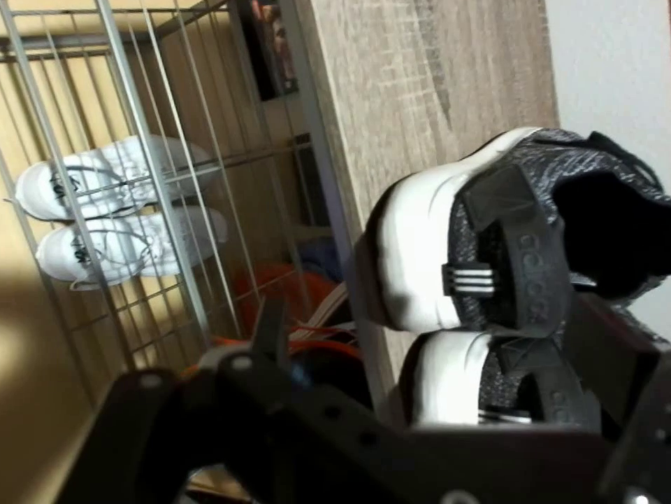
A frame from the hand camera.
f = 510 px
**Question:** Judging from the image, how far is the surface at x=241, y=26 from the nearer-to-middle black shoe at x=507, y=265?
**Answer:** Approximately 896 mm

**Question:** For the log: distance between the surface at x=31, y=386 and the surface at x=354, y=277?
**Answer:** Approximately 662 mm

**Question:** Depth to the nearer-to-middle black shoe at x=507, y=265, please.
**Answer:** Approximately 231 mm

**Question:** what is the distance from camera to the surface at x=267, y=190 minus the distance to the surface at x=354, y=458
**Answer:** Approximately 954 mm

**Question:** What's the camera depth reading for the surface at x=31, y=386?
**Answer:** Approximately 742 mm

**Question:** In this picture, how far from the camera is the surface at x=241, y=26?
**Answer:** Approximately 973 mm

